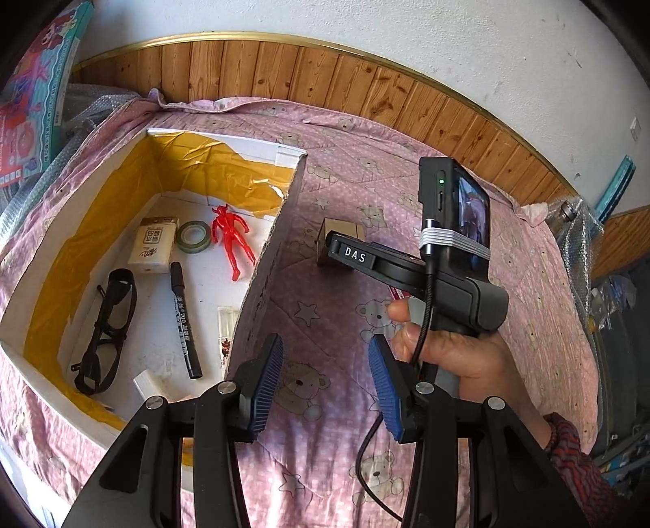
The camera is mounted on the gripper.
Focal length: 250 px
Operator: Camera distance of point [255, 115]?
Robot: 0.502 metres.
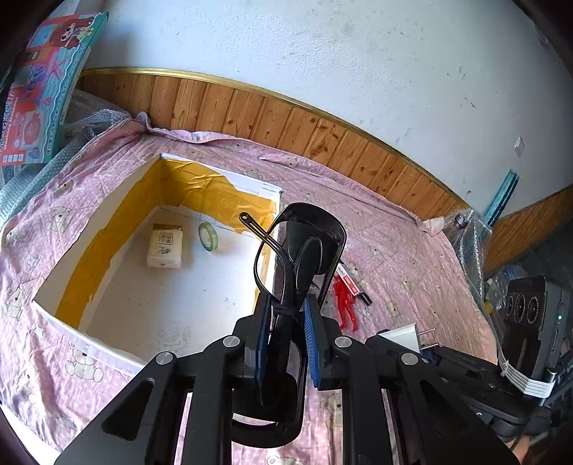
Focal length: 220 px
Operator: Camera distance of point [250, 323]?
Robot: 0.091 metres.
